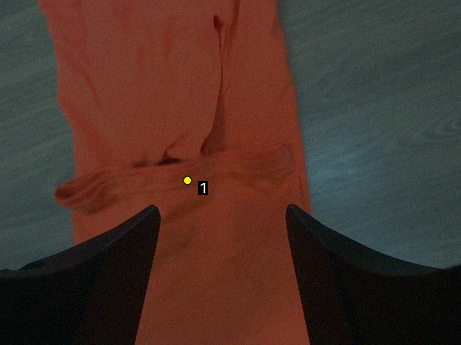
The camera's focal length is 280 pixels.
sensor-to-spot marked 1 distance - 0.241 meters
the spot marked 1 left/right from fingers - 0.031 meters left
